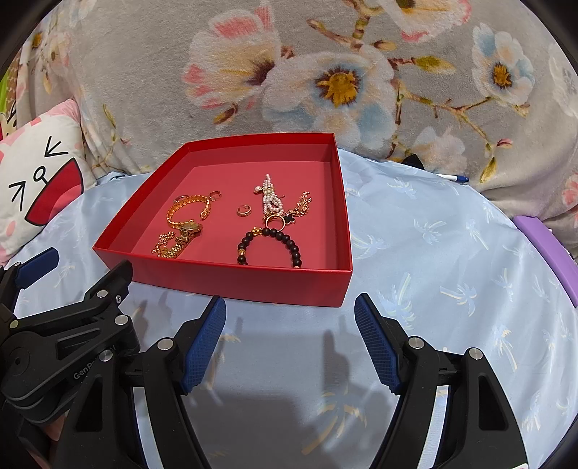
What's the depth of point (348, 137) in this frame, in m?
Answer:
0.347 metres
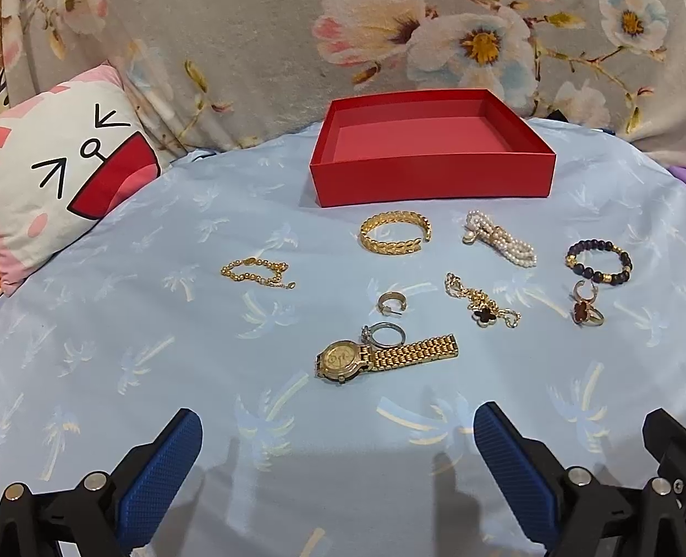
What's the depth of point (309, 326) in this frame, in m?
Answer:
0.201 metres
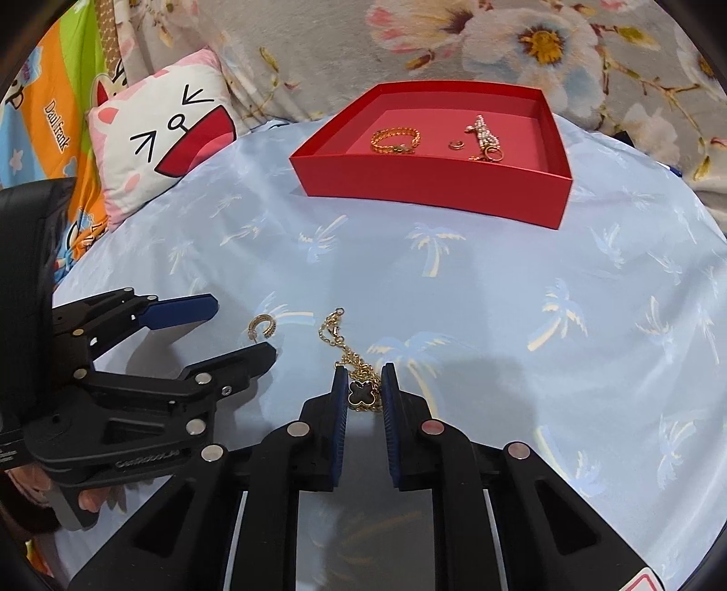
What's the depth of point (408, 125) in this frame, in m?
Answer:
0.315 metres
